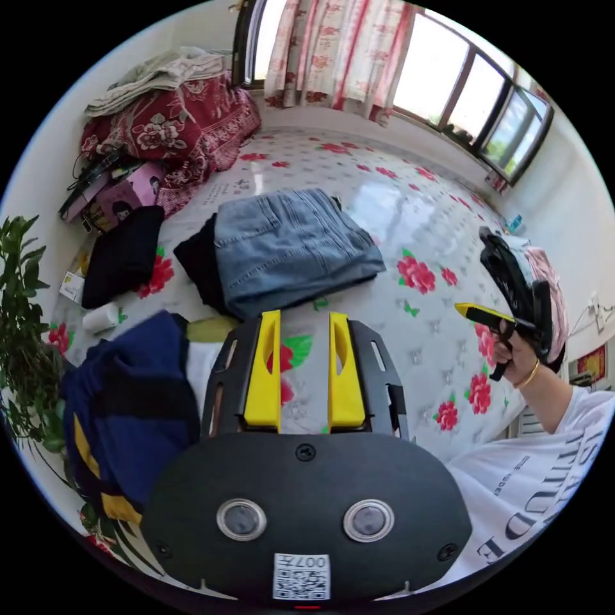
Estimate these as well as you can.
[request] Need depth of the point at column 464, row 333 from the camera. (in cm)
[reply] It's 40.9cm away.
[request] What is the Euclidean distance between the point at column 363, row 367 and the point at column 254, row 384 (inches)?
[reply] My estimate is 2.0in.
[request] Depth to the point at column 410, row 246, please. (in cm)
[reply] Its depth is about 51.0cm.
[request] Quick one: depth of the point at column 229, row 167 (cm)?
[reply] About 59.4cm.
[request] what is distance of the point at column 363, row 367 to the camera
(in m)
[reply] 0.082m or so.
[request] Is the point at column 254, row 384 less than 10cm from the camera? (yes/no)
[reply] Yes.
